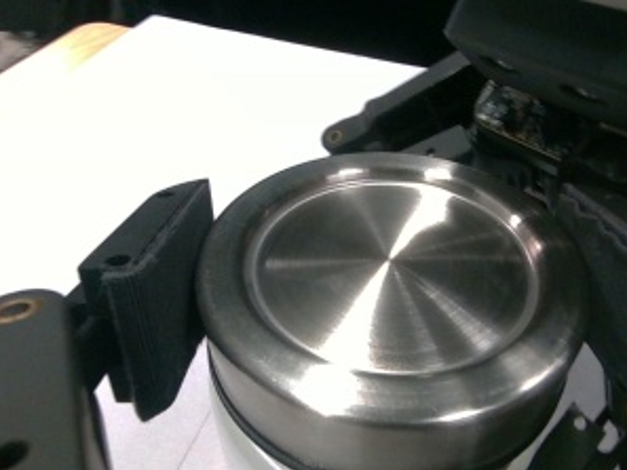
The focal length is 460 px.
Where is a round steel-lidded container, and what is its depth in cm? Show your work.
Position in the image: (389, 285)
Opposite edges: (205, 323), (583, 323)
Apparent size = 583 − 205 = 378 px
True size ≈ 6.7 cm
Depth = focal length × true size ÷ apparent size = 460 × 6.7 ÷ 378 = 8.2 cm
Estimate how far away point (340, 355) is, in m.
0.08
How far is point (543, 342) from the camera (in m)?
0.08
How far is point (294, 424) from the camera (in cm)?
7.3
